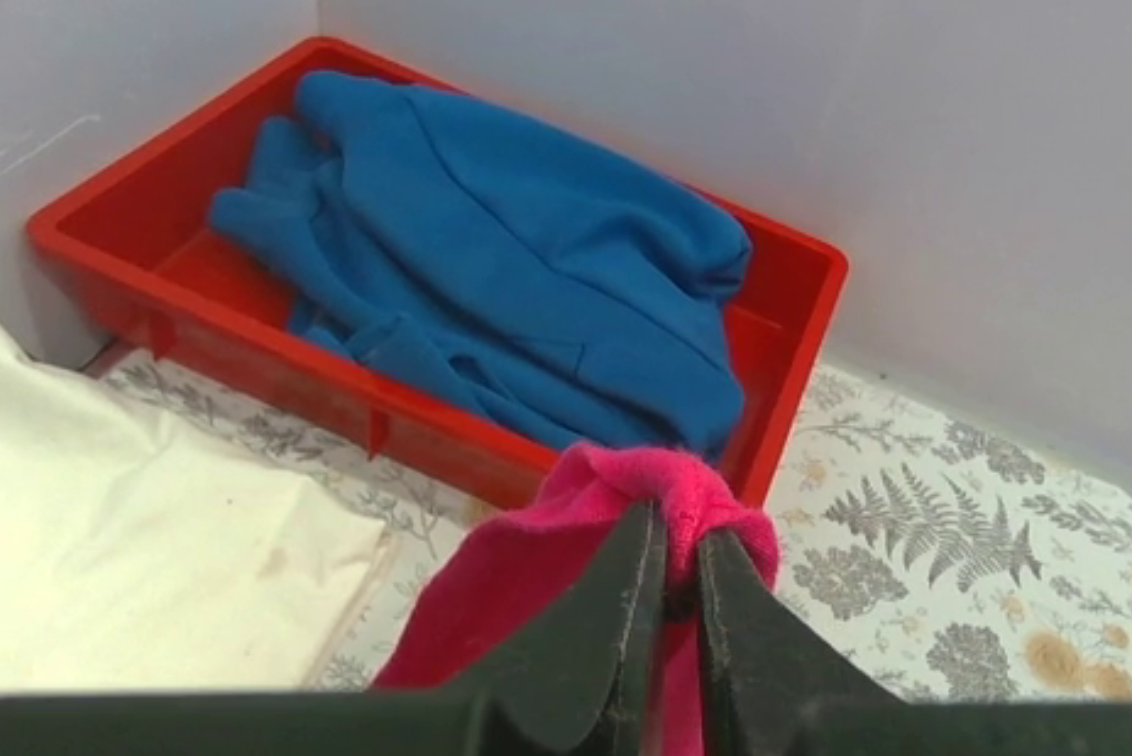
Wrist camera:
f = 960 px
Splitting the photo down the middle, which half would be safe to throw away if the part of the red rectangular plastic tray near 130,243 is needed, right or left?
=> Right
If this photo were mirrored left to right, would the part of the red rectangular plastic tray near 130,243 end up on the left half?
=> No
